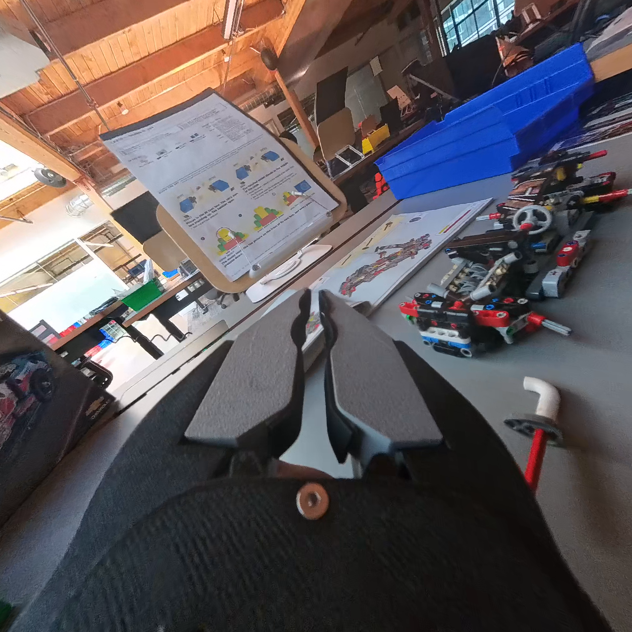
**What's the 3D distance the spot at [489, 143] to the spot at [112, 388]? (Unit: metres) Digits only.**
3.717

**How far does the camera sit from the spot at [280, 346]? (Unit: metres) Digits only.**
0.093

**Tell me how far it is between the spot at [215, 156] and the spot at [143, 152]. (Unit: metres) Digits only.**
0.147

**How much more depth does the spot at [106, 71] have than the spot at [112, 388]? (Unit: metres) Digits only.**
1.014

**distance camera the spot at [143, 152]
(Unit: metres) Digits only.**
0.549

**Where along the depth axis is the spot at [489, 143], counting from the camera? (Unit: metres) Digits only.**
0.407

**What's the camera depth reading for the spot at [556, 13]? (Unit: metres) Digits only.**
2.309

